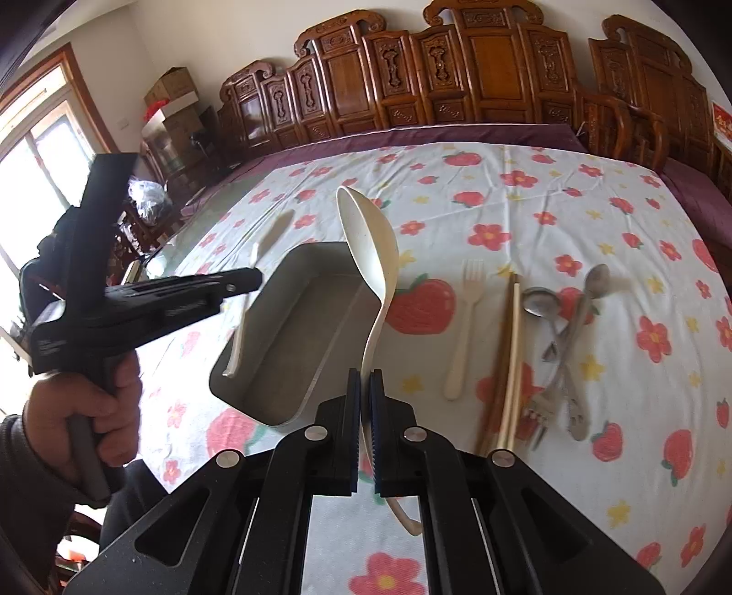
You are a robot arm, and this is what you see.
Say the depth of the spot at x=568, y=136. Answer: 674 mm.
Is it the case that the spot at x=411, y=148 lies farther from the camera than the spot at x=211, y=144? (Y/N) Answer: N.
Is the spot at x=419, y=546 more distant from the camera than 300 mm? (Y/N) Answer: N.
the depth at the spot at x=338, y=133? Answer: 1255 mm.
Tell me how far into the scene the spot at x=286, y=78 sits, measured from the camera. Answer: 1126 mm.
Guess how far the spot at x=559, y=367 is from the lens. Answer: 202 mm.
